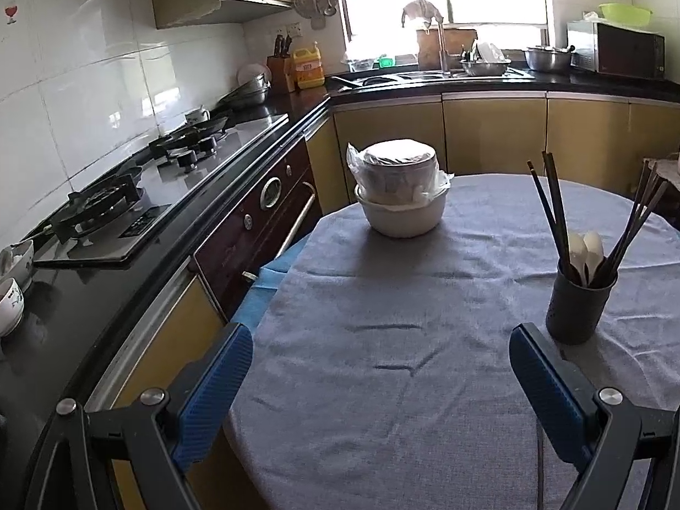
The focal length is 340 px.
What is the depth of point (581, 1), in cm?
130.3
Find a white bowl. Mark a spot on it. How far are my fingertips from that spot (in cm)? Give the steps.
Where the fingertips would meet: at (377, 321), depth ≈ 13.1 cm
White bowl: at (395, 221), depth ≈ 61.1 cm
Forward = object depth − fingertip depth = 61.1 − 13.1 = 48.0 cm
Right of the fingertips ≈ 3.2 cm
Down from the fingertips ≈ -5.6 cm
Distance = √(forward² + right² + down²) = √(48.0² + 3.2² + (-5.6)²) = 48.4 cm
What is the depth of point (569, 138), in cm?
121.0
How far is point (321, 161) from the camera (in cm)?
110.3
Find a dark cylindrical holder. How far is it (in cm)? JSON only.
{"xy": [576, 308], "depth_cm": 35.0}
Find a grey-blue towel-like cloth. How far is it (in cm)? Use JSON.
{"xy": [383, 425], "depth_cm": 33.7}
